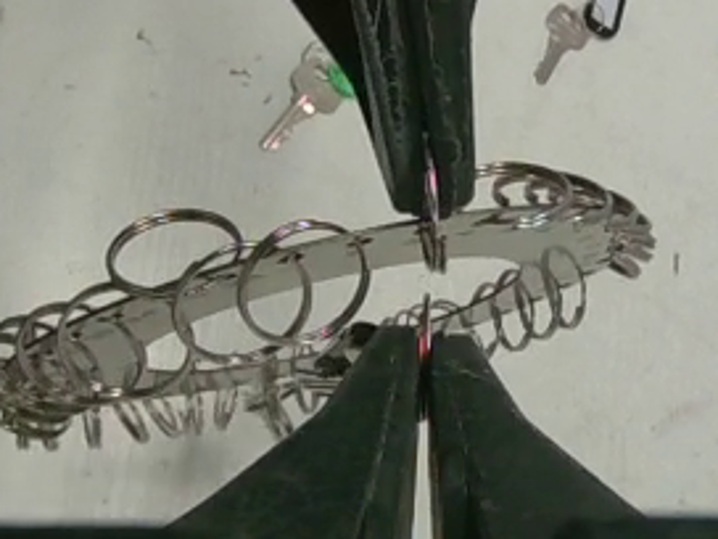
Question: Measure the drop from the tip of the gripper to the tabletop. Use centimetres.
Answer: roughly 26.3 cm

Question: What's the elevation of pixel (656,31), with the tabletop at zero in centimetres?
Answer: roughly 0.0 cm

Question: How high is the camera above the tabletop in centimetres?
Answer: roughly 39.5 cm

